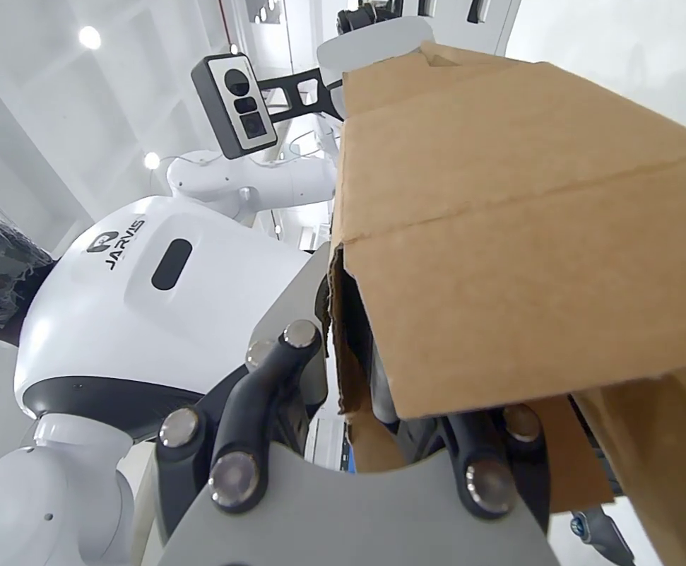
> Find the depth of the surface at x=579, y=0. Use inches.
13.8
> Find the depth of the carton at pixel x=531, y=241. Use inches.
2.7
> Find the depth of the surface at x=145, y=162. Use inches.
168.2
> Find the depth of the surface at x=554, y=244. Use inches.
2.6
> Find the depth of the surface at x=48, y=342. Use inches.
14.3
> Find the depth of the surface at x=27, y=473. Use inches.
12.0
